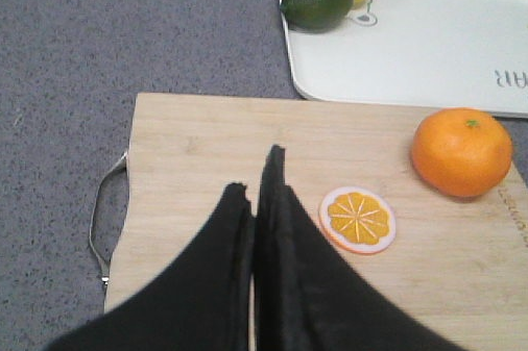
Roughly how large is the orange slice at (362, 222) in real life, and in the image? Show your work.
Physical size: about 5.7 cm
Edge pixels: (322, 202), (393, 238)
Apparent size = sqrt((393 - 322)^2 + (238 - 202)^2) = 80 px
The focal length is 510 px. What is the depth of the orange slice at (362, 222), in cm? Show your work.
Depth = focal length * physical size / apparent size = 510 * 5.7 / 80 = 36.3 cm
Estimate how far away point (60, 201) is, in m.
0.37
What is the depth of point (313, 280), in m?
0.08
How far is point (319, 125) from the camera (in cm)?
45.1
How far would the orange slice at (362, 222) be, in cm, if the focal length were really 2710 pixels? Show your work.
Depth = focal length * physical size / apparent size = 2710 * 5.7 / 80 = 193.1 cm
